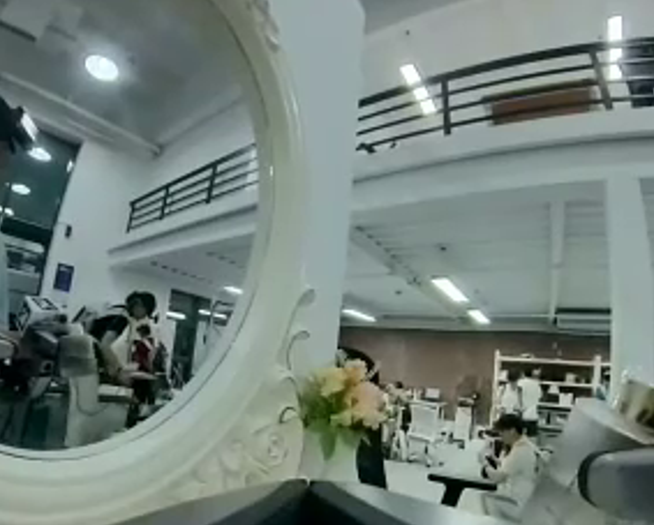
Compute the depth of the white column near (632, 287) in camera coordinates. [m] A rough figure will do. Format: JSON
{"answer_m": 1.7}

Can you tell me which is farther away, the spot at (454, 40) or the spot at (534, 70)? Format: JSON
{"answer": "spot at (454, 40)"}

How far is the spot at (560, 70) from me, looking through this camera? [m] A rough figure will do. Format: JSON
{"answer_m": 2.5}

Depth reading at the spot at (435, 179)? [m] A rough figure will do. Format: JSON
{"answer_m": 2.6}

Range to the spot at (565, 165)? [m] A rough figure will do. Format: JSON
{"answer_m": 2.1}

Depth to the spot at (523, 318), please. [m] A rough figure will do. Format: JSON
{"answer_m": 5.2}

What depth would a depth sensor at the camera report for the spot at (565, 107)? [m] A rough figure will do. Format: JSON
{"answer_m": 2.4}

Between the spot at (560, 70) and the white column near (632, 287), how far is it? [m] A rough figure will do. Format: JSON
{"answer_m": 1.9}

